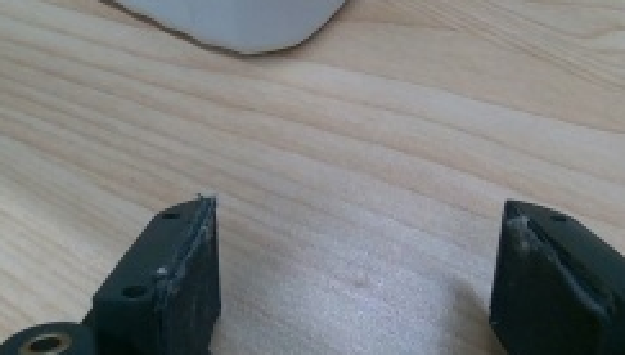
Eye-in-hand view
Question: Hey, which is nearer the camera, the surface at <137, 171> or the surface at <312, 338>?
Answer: The surface at <312, 338>

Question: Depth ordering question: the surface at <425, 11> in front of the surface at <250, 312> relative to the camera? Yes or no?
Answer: No

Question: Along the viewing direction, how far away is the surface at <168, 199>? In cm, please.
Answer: ~12.1 centimeters

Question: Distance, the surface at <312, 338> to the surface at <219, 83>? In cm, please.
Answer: ~6.8 centimeters

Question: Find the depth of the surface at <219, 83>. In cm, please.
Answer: ~14.0 centimeters

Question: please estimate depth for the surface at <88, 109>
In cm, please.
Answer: ~13.4 centimeters

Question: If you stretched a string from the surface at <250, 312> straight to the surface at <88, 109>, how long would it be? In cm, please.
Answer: ~6.5 centimeters

